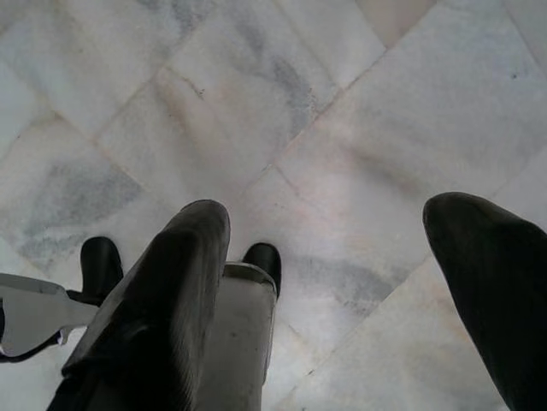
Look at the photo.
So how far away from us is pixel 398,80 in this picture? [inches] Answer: 25.0 inches.
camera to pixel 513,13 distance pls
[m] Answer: 0.637 metres.
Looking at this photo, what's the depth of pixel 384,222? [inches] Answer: 24.8 inches.
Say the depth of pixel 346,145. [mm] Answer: 634 millimetres.
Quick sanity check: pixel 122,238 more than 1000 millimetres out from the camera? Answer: No.
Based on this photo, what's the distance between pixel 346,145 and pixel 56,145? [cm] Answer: 53.8 centimetres.
